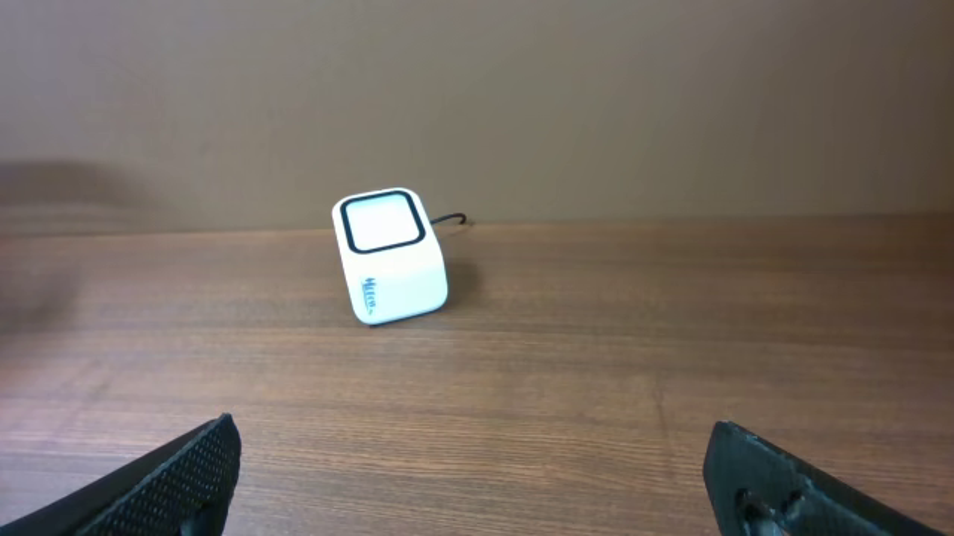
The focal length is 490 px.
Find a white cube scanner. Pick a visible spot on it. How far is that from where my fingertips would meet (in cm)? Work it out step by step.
Where the fingertips would meet: at (471, 443), depth ≈ 9.5 cm
White cube scanner: at (392, 259), depth ≈ 43.0 cm
Forward = object depth − fingertip depth = 43.0 − 9.5 = 33.5 cm
Right of the fingertips ≈ -7.0 cm
Down from the fingertips ≈ -4.1 cm
Straight-line distance = √(forward² + right² + down²) = √(33.5² + (-7.0)² + (-4.1)²) = 34.5 cm
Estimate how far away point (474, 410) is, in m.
0.340
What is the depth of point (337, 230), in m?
0.456
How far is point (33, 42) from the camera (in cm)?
59.1
